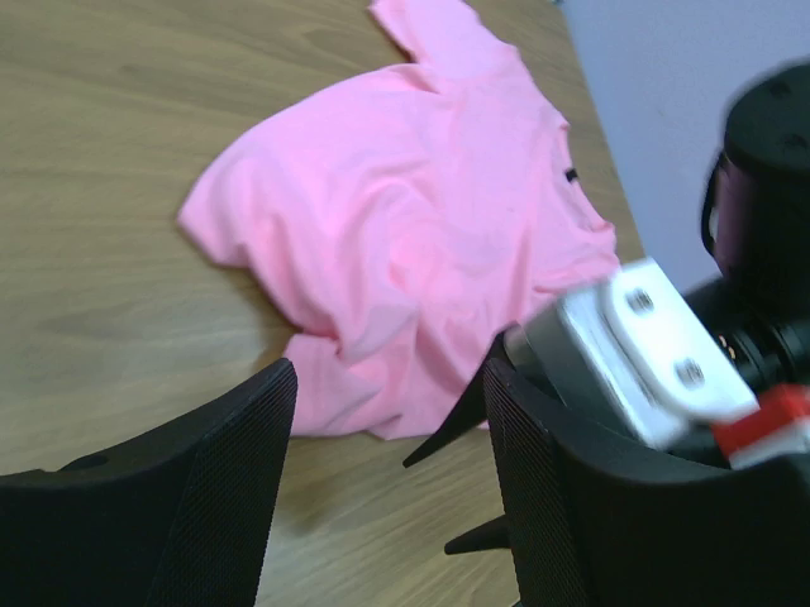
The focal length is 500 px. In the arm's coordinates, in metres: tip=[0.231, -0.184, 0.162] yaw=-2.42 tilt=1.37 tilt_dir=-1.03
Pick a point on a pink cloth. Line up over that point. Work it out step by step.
Pink cloth: pixel (403, 211)
Going straight down, the gripper lands at: (202, 431)
Gap right in the picture ≈ 0.133 m
Gap up in the picture ≈ 0.192 m
Picture right, in the arm's axes = (cos(yaw), sin(yaw)) = (cos(-2.42), sin(-2.42)) = (-0.751, -0.661)
Picture up, in the arm's axes = (-sin(yaw), cos(yaw)) = (0.661, -0.751)
Move = gap right × picture right + gap up × picture up = 0.133 × (-0.751, -0.661) + 0.192 × (0.661, -0.751) = (0.027, -0.232) m
New position = tip + move = (0.231, -0.184) + (0.027, -0.232) = (0.258, -0.416) m
Length of the move = √(0.027² + (-0.232)²) = 0.234 m
Lined up before the move (within 0.02 m)? 0.234 ≥ 0.02, so no
